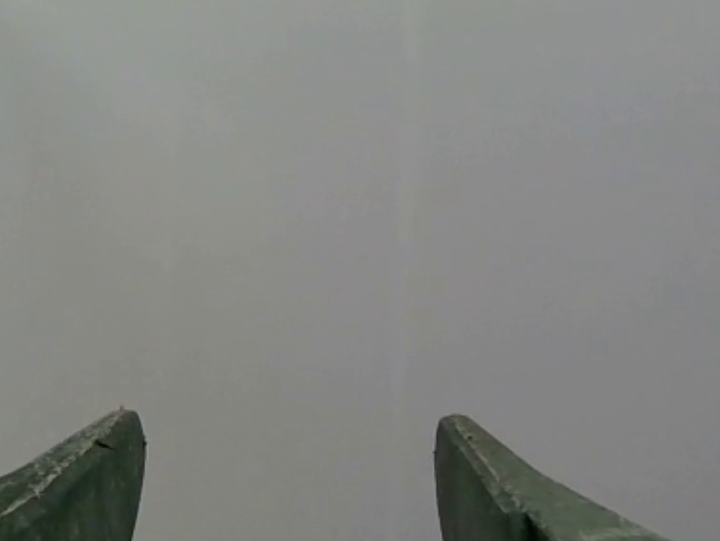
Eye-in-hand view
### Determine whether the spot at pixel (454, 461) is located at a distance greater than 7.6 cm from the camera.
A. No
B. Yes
B.

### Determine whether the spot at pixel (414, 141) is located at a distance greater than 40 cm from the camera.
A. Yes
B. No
A.

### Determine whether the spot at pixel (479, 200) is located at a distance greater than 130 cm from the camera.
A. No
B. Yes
A.

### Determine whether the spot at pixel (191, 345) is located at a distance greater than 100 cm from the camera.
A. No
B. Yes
A.

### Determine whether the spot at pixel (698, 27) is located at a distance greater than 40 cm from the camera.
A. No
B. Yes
B.

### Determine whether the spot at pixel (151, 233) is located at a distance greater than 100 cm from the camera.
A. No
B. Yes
A.

